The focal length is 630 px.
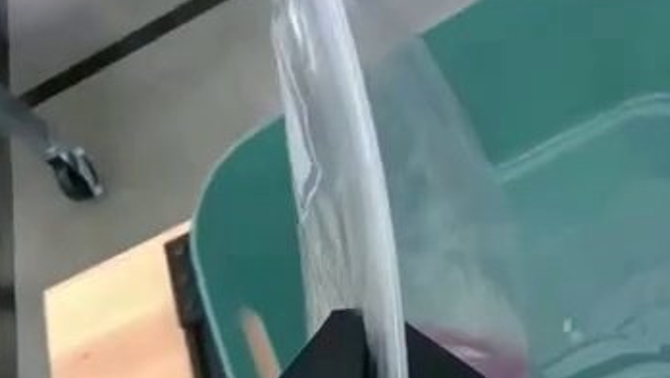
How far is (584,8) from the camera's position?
0.31 meters

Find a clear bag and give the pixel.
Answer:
(386, 213)

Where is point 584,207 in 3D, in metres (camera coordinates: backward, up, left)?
(-0.349, -0.011, -0.135)

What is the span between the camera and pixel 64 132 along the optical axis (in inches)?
64.01

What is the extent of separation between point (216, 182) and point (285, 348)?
85 millimetres

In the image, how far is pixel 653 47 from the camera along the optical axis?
33.2 cm

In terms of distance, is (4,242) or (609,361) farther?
(4,242)

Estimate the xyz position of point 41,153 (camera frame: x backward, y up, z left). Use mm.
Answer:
(-1336, 78, 648)

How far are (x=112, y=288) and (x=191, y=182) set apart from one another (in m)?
0.99

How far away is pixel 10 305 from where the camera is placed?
4.583ft

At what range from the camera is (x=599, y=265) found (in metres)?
0.33

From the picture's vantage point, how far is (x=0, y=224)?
1.53m

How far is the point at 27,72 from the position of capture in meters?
1.80

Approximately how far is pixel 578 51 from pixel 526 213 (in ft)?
0.29

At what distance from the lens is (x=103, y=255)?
4.543 feet

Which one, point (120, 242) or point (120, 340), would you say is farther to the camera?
point (120, 242)

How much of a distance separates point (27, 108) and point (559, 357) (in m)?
1.29

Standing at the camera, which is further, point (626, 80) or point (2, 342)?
point (2, 342)
